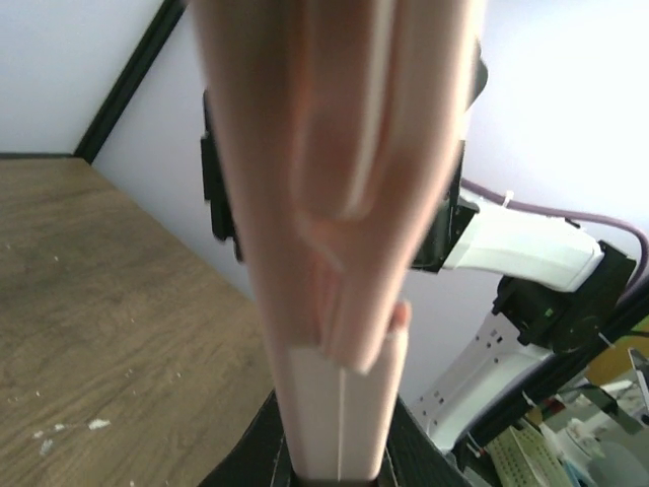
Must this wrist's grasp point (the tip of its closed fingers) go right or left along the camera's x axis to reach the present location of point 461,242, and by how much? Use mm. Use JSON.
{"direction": "right", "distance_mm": 98}

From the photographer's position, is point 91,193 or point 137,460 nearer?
point 137,460

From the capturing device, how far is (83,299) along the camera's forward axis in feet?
1.686

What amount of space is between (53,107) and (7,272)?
1.211ft

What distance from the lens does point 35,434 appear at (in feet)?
1.173

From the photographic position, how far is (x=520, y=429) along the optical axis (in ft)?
3.546

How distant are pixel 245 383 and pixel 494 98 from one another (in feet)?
2.101

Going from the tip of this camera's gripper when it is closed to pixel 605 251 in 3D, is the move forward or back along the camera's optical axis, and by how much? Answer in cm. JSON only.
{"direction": "forward", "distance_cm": 27.1}

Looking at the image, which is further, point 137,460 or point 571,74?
point 571,74

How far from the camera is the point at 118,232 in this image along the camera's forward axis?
2.222ft

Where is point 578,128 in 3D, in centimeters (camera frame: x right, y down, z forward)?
(44.2, -21.0, 69.5)

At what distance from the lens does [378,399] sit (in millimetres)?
57

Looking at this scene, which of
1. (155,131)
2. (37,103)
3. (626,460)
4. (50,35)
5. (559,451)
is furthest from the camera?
(626,460)

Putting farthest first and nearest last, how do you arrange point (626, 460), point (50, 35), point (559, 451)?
1. point (626, 460)
2. point (559, 451)
3. point (50, 35)

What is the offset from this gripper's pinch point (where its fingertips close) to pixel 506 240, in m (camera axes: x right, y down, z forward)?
(0.141, -0.040, 0.221)

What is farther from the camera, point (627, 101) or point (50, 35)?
point (627, 101)

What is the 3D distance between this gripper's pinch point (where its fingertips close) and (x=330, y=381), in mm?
42

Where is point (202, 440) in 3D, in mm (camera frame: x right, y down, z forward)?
(-150, 230, 468)

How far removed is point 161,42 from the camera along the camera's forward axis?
2.500 feet

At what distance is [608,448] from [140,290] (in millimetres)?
1649

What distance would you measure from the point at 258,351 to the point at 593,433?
1206mm

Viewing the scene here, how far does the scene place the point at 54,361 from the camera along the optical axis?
42.2 centimetres

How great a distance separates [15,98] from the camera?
61.8 cm

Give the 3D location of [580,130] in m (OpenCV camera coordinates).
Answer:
(0.446, -0.206, 0.695)

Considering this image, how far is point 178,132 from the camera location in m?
0.809

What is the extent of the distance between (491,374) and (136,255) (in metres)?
0.567

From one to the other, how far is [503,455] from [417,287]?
493 mm
